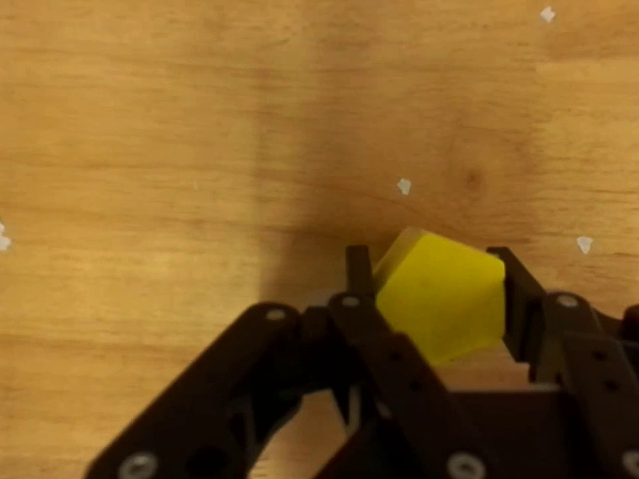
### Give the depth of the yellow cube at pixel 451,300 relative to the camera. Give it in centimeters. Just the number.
14.5

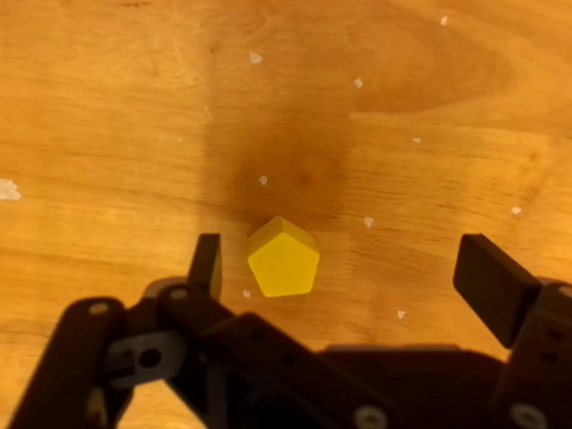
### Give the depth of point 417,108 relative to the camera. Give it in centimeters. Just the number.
27.2

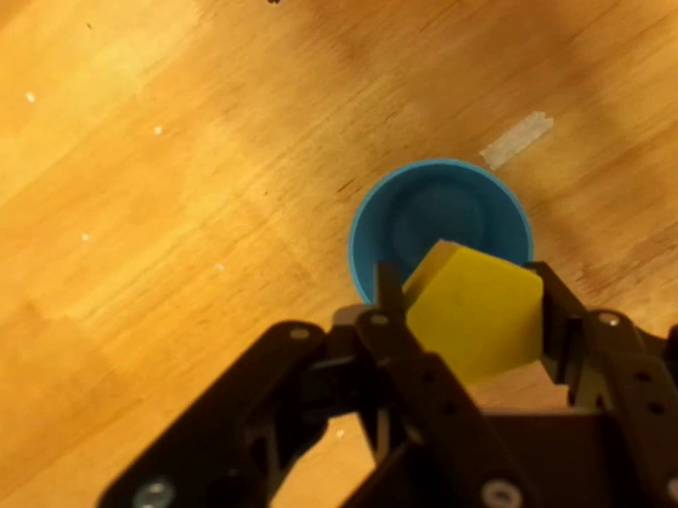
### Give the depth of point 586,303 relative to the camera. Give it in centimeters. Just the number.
30.3

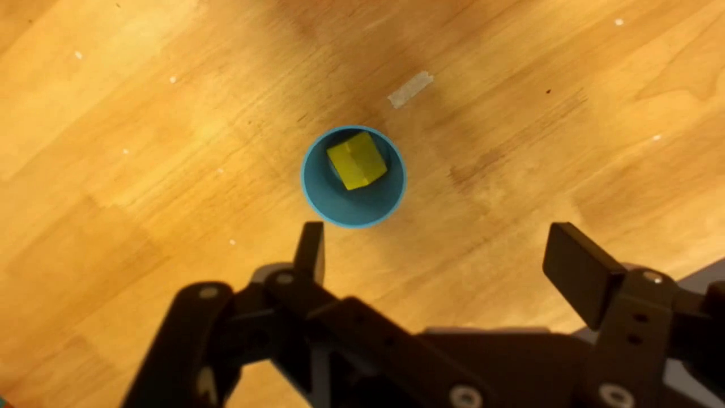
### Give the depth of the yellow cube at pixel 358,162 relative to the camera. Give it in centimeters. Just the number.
35.7

